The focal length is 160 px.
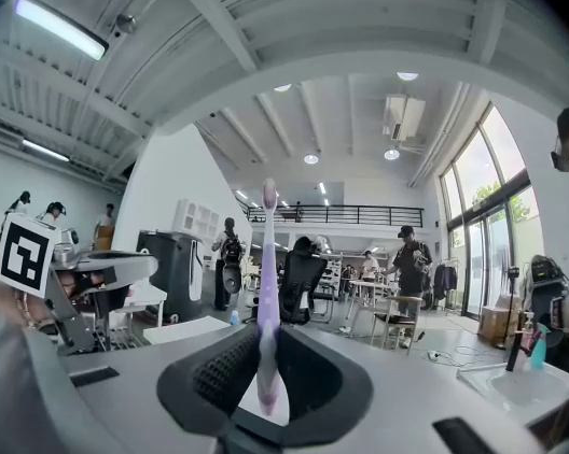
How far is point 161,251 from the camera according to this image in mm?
1515

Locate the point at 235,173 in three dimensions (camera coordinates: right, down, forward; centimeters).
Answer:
(-245.8, -275.7, 792.3)

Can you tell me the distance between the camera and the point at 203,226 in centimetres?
325.5

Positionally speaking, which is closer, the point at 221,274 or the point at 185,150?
the point at 221,274

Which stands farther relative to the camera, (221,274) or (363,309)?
(221,274)

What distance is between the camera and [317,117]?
17.387 feet

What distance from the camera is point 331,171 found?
6.989 metres

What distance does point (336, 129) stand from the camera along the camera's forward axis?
567.2 cm

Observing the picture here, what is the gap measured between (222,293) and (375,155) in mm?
7561

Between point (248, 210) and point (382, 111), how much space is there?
263.00 inches

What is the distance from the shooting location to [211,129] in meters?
5.527

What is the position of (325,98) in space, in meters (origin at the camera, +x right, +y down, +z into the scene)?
(1.375, -4.130, 4.509)

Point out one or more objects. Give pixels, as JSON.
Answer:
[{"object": "toothbrush", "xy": [268, 277]}]

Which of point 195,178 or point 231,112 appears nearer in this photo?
point 195,178

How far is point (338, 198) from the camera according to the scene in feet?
23.481

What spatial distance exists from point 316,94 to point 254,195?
16.402 feet

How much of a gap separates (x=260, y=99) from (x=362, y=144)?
4.179 meters

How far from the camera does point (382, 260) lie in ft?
20.770
